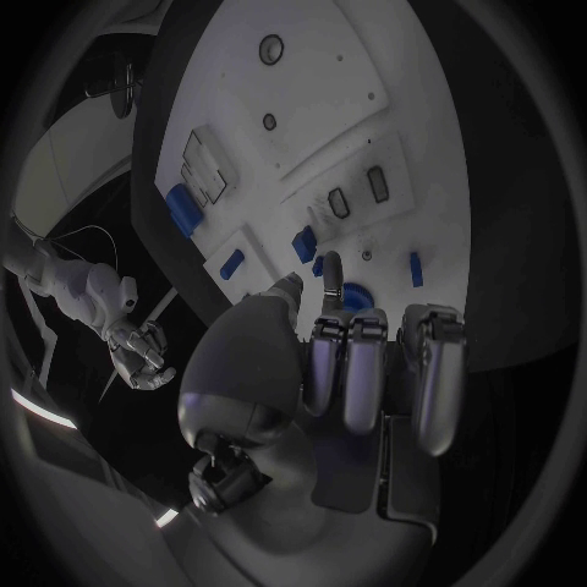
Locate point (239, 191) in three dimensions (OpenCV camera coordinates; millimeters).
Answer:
(-68, -99, 178)

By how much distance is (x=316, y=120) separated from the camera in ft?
0.33

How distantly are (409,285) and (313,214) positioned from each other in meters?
0.12

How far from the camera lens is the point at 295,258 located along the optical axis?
0.686 ft

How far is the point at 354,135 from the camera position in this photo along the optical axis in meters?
0.10

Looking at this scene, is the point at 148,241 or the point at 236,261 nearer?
the point at 236,261

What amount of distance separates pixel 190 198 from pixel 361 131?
23.0 centimetres

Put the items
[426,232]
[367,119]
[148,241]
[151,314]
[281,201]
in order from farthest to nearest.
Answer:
[151,314], [148,241], [281,201], [426,232], [367,119]

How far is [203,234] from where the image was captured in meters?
0.25

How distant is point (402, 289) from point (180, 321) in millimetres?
1401

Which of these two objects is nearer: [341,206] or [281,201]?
[341,206]

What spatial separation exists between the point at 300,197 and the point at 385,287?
125 millimetres

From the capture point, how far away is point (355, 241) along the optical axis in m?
0.16

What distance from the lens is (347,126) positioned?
0.10 metres

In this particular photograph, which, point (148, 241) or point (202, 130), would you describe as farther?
point (148, 241)

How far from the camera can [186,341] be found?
1.12 meters

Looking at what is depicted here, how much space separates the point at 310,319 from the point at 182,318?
125.0 centimetres

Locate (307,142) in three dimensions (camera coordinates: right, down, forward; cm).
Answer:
(1.0, -10.0, 11.5)

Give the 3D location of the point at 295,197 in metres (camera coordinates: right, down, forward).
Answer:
(-0.001, -0.075, 0.150)

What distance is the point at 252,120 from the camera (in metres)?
0.12

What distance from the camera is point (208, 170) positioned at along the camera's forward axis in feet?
0.50

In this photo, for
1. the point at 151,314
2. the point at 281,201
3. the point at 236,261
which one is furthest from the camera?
the point at 151,314

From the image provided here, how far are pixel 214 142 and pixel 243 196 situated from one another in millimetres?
62
